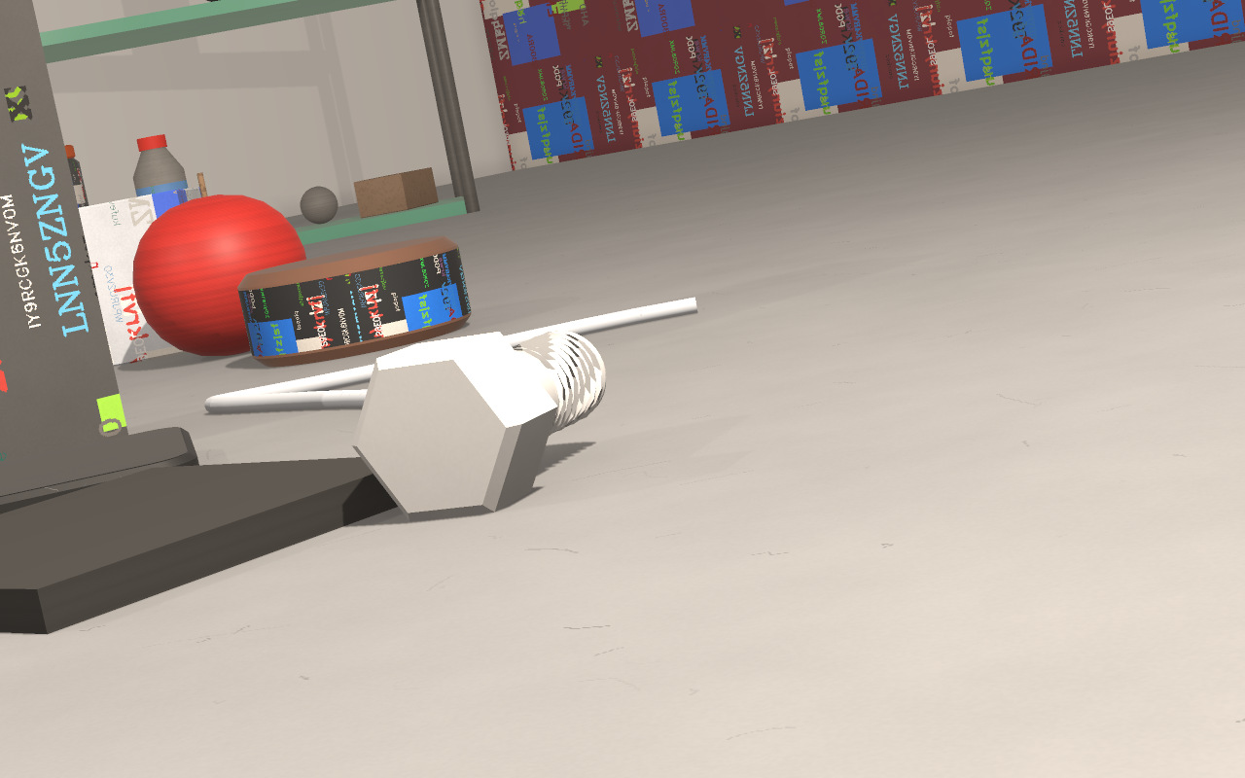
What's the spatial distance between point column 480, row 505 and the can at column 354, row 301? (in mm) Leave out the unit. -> 376
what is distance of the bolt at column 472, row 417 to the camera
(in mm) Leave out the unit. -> 370
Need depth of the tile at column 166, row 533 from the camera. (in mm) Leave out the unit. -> 371
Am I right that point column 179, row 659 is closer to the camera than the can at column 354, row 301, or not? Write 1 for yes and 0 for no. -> 1
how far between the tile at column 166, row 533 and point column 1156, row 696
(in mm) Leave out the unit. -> 216
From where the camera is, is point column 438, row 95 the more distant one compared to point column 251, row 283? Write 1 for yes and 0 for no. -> 1
